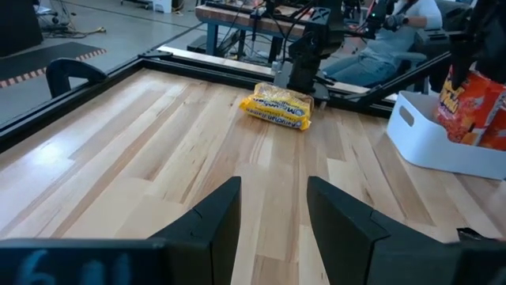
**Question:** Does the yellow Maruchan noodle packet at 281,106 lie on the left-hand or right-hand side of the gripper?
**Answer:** right

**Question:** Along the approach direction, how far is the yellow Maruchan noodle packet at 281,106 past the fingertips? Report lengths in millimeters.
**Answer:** 357

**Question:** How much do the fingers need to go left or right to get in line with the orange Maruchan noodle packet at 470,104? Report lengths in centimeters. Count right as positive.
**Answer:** 31.6

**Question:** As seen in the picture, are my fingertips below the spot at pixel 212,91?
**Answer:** yes

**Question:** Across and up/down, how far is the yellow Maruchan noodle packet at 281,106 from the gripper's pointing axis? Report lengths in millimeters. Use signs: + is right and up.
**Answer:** 37, -37

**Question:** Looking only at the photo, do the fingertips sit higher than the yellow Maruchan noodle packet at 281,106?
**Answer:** no

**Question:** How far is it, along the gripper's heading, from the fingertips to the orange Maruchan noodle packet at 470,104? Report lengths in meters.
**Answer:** 0.288

